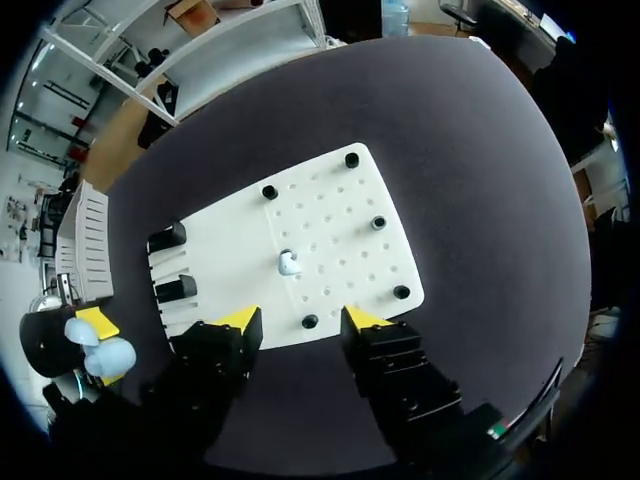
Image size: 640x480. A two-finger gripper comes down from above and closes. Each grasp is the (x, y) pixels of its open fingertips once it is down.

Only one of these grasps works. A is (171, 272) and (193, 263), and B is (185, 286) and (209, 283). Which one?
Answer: B

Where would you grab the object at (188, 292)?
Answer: [[186, 272], [207, 296]]

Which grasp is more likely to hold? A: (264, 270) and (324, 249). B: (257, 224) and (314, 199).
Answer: A

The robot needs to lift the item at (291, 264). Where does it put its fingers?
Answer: [[279, 278], [310, 252]]

